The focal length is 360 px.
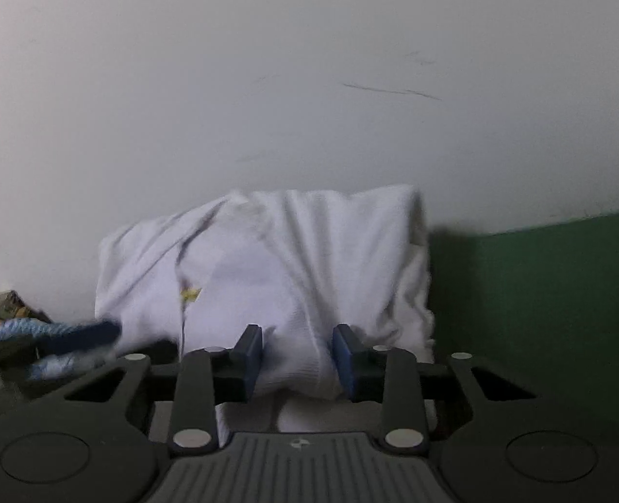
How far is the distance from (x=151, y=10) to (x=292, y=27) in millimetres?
156

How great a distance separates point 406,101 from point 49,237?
655 mm

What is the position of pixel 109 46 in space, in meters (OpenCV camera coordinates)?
(-0.226, -0.233, 0.318)

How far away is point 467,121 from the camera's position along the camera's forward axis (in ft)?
0.96

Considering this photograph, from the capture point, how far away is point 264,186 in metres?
0.39

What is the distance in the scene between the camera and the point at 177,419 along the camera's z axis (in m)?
0.06

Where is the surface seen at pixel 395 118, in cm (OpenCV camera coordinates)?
(7.9, -12.2, 31.1)

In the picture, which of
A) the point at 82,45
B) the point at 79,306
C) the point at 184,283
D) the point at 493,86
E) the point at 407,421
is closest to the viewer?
the point at 407,421

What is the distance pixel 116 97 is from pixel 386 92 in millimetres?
307

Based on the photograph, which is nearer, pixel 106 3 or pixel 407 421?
pixel 407 421

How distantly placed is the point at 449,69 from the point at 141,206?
1.345 ft

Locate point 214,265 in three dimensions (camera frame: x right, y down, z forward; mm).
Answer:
(-46, 7, 173)

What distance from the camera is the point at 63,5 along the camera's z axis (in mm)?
287

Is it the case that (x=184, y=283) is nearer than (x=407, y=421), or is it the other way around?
(x=407, y=421)

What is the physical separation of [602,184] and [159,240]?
404 millimetres

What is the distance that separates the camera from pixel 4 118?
0.41 meters

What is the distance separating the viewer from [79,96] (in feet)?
1.20

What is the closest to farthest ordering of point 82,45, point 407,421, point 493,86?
point 407,421 < point 493,86 < point 82,45

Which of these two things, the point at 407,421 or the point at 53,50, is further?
the point at 53,50

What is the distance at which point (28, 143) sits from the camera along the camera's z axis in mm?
436

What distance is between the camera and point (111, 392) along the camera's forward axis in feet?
0.25

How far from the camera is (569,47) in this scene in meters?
0.22

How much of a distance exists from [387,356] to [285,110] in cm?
29.3
